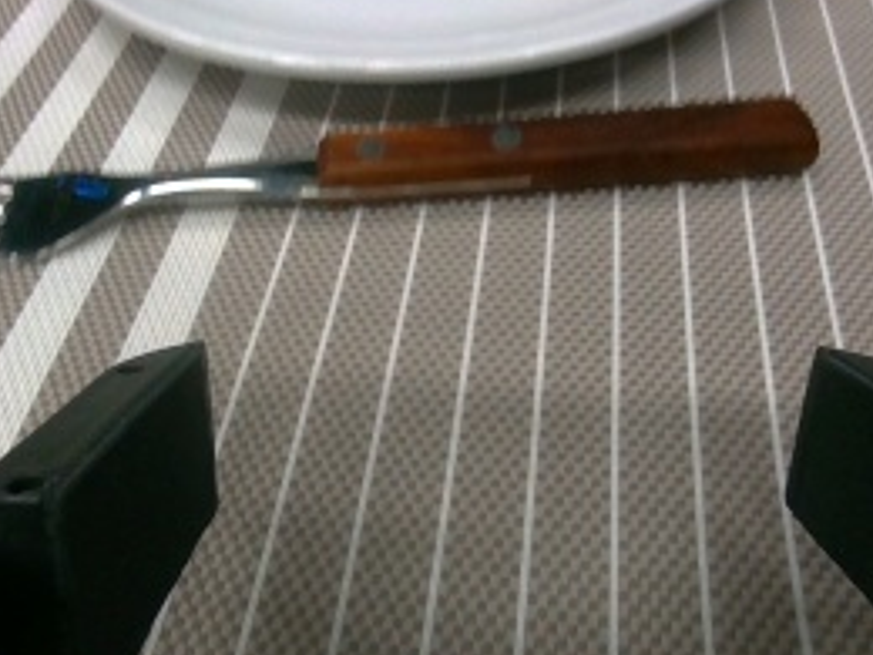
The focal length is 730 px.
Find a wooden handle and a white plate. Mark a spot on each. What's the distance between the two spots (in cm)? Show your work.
Wooden handle: pixel (713, 142), depth ≈ 14.1 cm
White plate: pixel (344, 15), depth ≈ 17.6 cm
Gap in the image plane ≈ 8.6 cm
Depth gap = 17.6 - 14.1 = 3.5 cm
Total distance = √(gap in the image plane² + depth gap²) = √(8.6² + 3.5²) = 9.3 cm
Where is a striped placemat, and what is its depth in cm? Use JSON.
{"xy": [505, 569], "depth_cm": 10.6}
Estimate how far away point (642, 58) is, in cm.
17.1
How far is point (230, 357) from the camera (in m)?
0.129
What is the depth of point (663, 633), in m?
0.101
